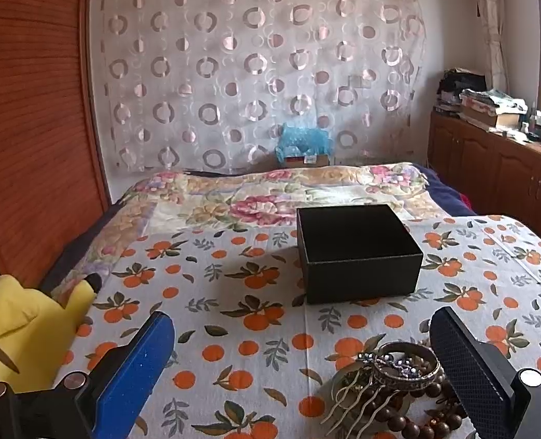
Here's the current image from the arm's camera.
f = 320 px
**Question:** So which is further, point (236, 245) or the bedspread located at (252, 389)?
[A] the bedspread located at (252, 389)
[B] point (236, 245)
**Answer:** B

**Question:** Could you tell me how far apart the bedspread located at (252, 389) and point (57, 187) really are?
[A] 103.3 cm
[B] 362.7 cm
[C] 679.8 cm
[D] 193.5 cm
**Answer:** A

**Question:** If you stretched a string from point (236, 245) straight to point (41, 160), how long would it be?
[A] 129.4 cm
[B] 82.1 cm
**Answer:** B

**Question:** Looking at this photo, what's the depth of point (142, 137)?
[A] 108.0 cm
[B] 55.4 cm
[C] 411.0 cm
[D] 210.7 cm
**Answer:** D

**Question:** Next, the distance between point (438, 47) and point (142, 137).
[A] 343.7 cm
[B] 227.6 cm
[C] 150.7 cm
[D] 519.1 cm
**Answer:** B

**Question:** Give me the depth of point (339, 123).
[A] 214.7 cm
[B] 58.1 cm
[C] 111.7 cm
**Answer:** A

**Question:** Camera distance of point (57, 187)?
[A] 186.0 cm
[B] 46.7 cm
[C] 371.3 cm
[D] 93.2 cm
**Answer:** D

**Question:** From where this photo was taken, how far away is point (524, 32)?
[A] 284.5 cm
[B] 61.1 cm
[C] 131.8 cm
**Answer:** C

